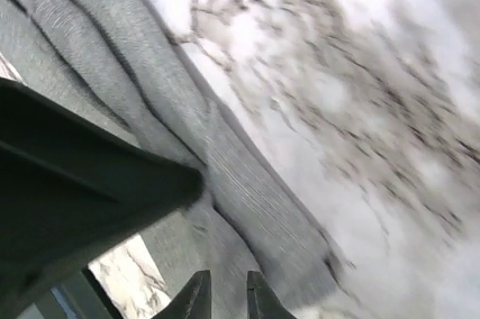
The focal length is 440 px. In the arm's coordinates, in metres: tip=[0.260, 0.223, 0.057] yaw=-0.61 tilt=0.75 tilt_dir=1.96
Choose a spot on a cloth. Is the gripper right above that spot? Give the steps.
Cloth: pixel (68, 18)
Where the gripper would land: (294, 234)
Offset right in the image ≈ -0.119 m
Offset up in the image ≈ 0.076 m
Image right, in the arm's axes = (cos(yaw), sin(yaw)) = (cos(-0.61), sin(-0.61)) = (0.820, -0.573)
Image up, in the arm's axes = (-sin(yaw), cos(yaw)) = (0.573, 0.820)
Move = offset right * image right + offset up * image up = -0.119 * (0.820, -0.573) + 0.076 * (0.573, 0.820) = (-0.054, 0.131) m
New position = tip + move = (0.260, 0.223) + (-0.054, 0.131) = (0.206, 0.354) m
Length of the move = sqrt((-0.054)^2 + 0.131^2) = 0.142 m
Lined up (within 0.02 m)? 0.142 >= 0.02, so no
